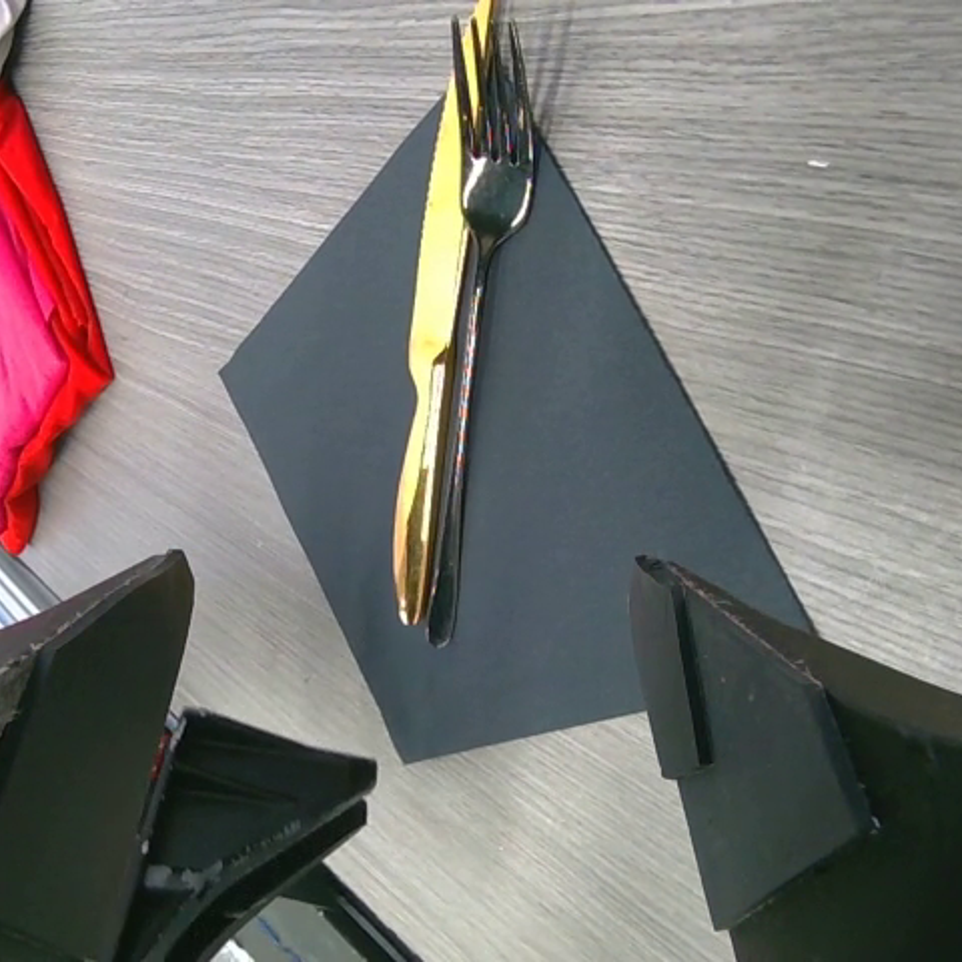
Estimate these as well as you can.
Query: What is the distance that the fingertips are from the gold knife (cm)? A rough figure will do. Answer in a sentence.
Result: The straight-line distance between the gripper tips and the gold knife is 14 cm.
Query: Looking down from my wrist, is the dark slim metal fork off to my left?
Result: no
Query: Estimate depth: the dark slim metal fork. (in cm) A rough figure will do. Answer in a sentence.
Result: The estimated depth of the dark slim metal fork from the camera is 23 cm.
